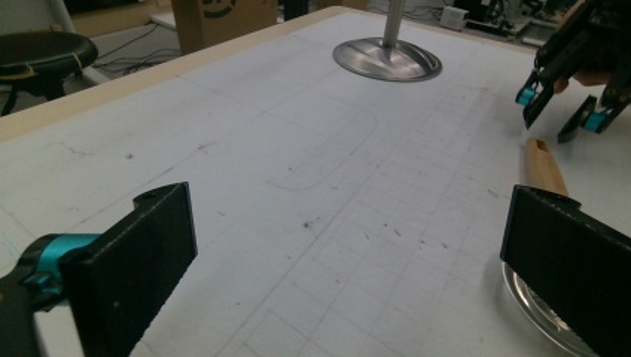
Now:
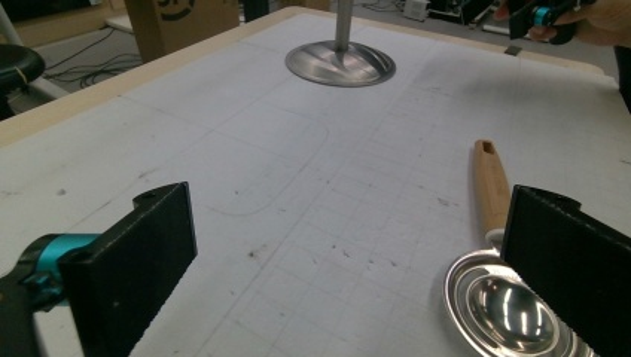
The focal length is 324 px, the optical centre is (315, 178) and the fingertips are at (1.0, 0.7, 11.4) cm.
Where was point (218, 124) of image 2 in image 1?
[270, 107]
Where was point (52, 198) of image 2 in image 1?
[121, 161]
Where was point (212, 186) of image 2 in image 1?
[266, 162]
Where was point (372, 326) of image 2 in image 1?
[426, 300]
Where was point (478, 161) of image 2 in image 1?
[532, 157]
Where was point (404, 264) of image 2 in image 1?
[455, 247]
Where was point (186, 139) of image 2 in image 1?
[241, 118]
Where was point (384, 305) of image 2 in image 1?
[437, 282]
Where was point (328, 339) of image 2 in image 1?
[382, 308]
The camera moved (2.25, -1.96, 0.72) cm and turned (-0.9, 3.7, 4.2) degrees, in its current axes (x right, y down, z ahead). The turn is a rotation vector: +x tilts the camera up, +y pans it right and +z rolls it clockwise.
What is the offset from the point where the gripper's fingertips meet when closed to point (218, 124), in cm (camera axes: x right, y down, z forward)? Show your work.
Same point in image 1: (270, 107)
Lens distortion: small
Corrected for the turn = (270, 107) rotated by (0.9, -3.7, -4.2) degrees = (243, 105)
Disparity in x = 243 - 218 = 25 px
Pixels from centre = 243 - 315 = -72 px
Depth = (focal length * move right - pixels from centre * move ahead) / disparity = (324 * 2.25 - (-72) * 0.72) / 25 = (729 - (-51.84)) / 25 = 780.84 / 25 = 31.2 cm
Right of the camera = (x - centre x) * depth / focal length = (218 - 315) * 31.2 / 324 = -9.3 cm
Down from the camera = (y - centre y) * depth / focal length = (124 - 178) * 31.2 / 324 = -5.2 cm
Offset = (right, down, depth) - fingertips = (-9.3, -5.2, 31.2) - (1.0, 0.7, 11.4) = (-10.3, -5.9, 19.8) cm
If I closed now, would that point be between the fingertips? no
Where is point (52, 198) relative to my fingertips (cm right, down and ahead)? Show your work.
Same point in image 1: (121, 161)
Lens distortion: small
Corrected for the turn = (121, 161) rotated by (0.9, -3.7, -4.2) degrees = (90, 171)
Disparity in x = 90 - 52 = 38 px
Pixels from centre = 90 - 315 = -225 px
Depth = (focal length * move right - pixels from centre * move ahead) / disparity = (324 * 2.25 - (-225) * 0.72) / 38 = (729 - (-162)) / 38 = 891 / 38 = 23.4 cm
Right of the camera ~ -19.2 cm
Down from the camera ~ 1.5 cm
Offset = (right, down, depth) - fingertips = (-19.2, 1.5, 23.4) - (1.0, 0.7, 11.4) = (-20.2, 0.8, 12.0) cm
If I closed now, would that point be between the fingertips? no
